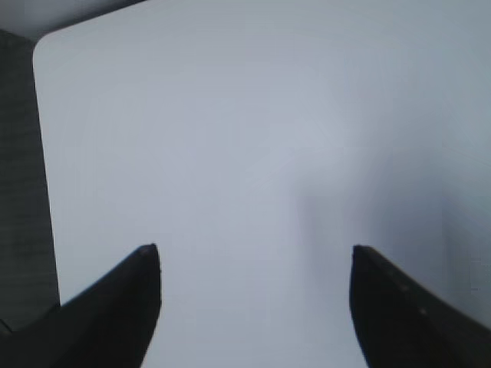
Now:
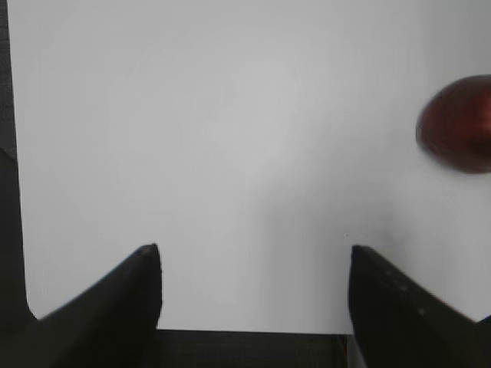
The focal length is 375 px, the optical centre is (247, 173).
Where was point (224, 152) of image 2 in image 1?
out of view
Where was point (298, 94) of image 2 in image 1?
out of view
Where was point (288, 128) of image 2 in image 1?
out of view
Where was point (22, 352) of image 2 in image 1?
on the gripper
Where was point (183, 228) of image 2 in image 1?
out of view
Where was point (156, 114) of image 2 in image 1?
out of view
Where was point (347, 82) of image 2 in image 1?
out of view
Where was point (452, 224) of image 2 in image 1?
out of view
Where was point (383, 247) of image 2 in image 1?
out of view
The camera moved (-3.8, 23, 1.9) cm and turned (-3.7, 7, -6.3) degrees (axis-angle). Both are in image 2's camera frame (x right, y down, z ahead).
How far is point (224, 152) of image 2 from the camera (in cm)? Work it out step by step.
In image 1: out of view, so can't triangulate
Estimated depth ≈ 34.2 cm
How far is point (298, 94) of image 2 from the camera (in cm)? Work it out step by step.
In image 1: out of view, so can't triangulate
Estimated depth ≈ 32.8 cm
